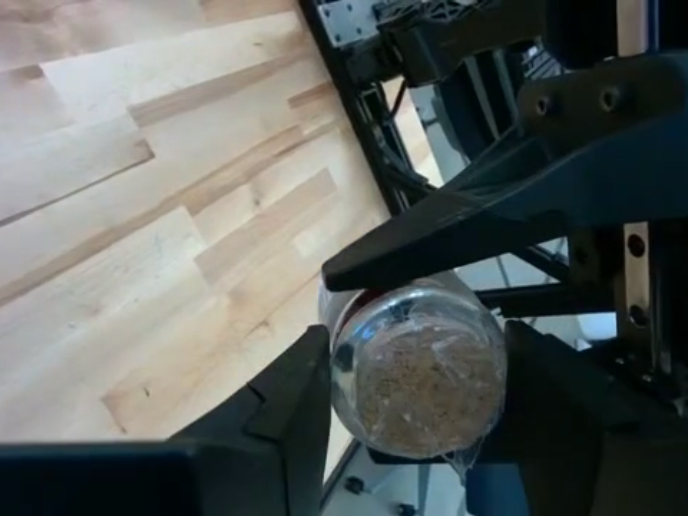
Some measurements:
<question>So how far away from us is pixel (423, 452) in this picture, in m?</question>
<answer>Roughly 0.095 m.</answer>
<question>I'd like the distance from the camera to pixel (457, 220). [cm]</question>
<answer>Roughly 9.6 cm.</answer>
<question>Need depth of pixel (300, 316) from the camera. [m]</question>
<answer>Roughly 0.495 m.</answer>
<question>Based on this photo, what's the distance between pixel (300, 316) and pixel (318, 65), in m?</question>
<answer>Roughly 0.309 m.</answer>
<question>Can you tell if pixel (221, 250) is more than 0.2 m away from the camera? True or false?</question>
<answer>True.</answer>
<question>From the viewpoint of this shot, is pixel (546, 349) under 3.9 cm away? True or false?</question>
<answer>False.</answer>
